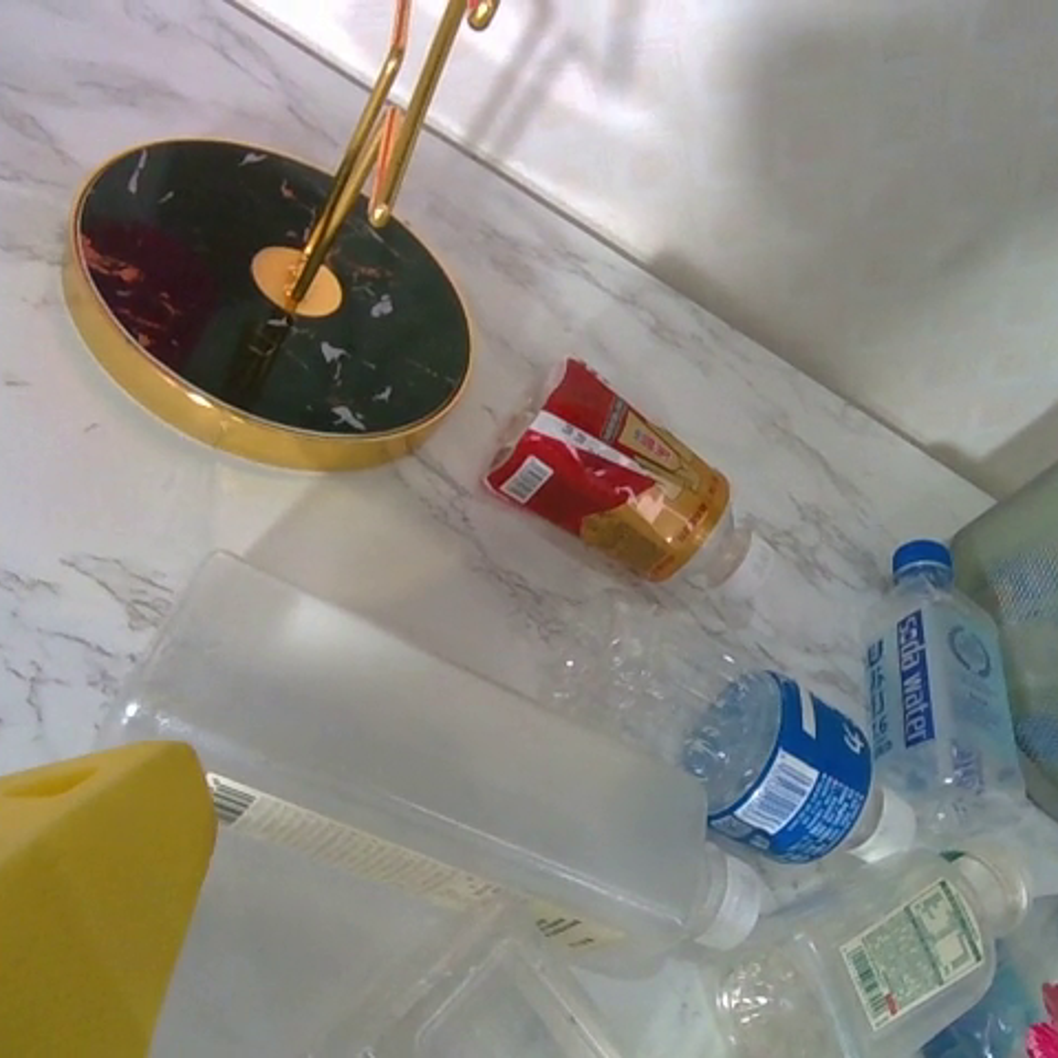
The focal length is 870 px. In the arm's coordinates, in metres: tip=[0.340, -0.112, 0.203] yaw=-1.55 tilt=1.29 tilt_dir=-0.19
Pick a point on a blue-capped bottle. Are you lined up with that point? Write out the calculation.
Blue-capped bottle: at (937, 699)
Where the gripper would land if lowered vertically: (197, 1035)
Gap right in the image: about 0.266 m
Gap up in the image: about 0.159 m
Image right, in the arm's axes = (cos(yaw), sin(yaw)) = (cos(-1.55), sin(-1.55)) = (0.021, -1.000)
Image up, in the arm's axes = (-sin(yaw), cos(yaw)) = (1.000, 0.021)
Move = gap right * image right + gap up * image up = 0.266 * (0.021, -1.000) + 0.159 * (1.000, 0.021) = (0.165, -0.263) m
Goal = tip + move = (0.340, -0.112) + (0.165, -0.263) = (0.505, -0.375) m
Length of the move = sqrt(0.165^2 + (-0.263)^2) = 0.310 m
Lined up (within 0.02 m)? 0.310 >= 0.02, so no
